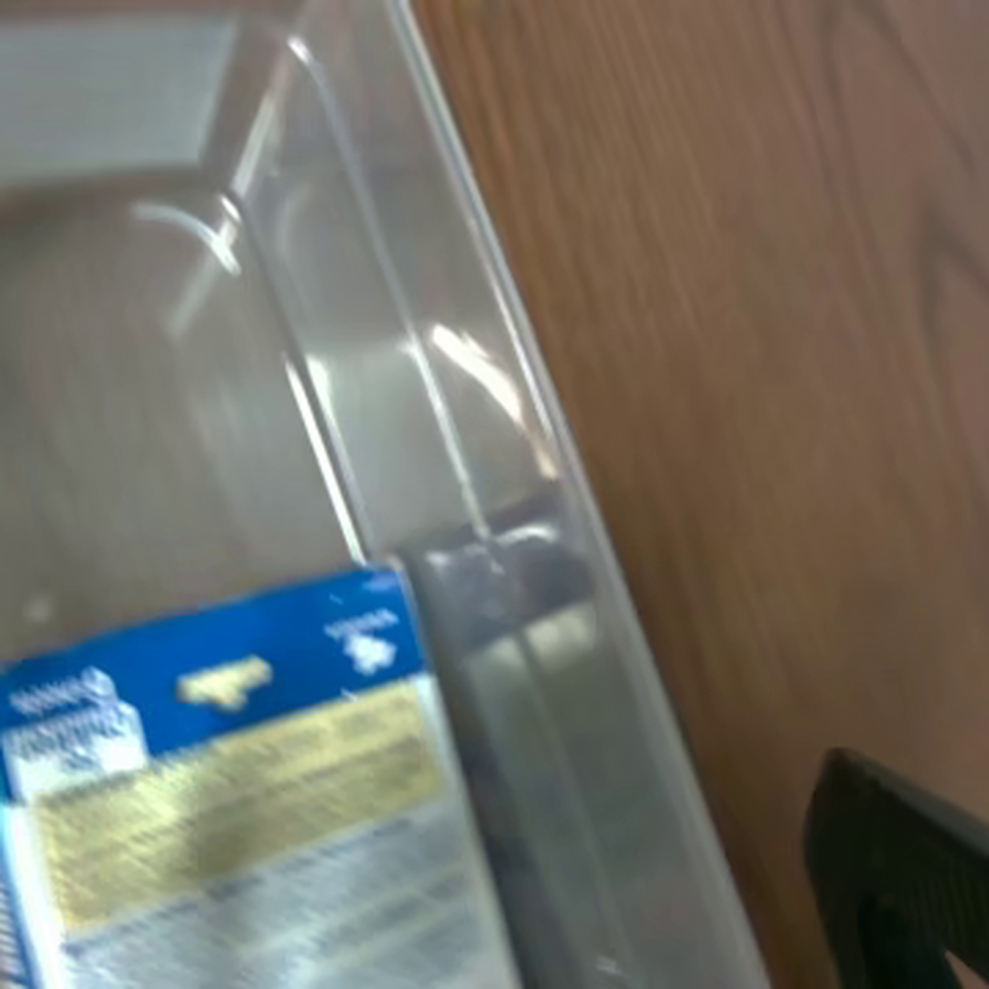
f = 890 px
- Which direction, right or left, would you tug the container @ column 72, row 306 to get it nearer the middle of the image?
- right
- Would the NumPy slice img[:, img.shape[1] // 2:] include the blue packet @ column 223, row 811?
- no
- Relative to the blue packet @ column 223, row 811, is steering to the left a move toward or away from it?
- toward
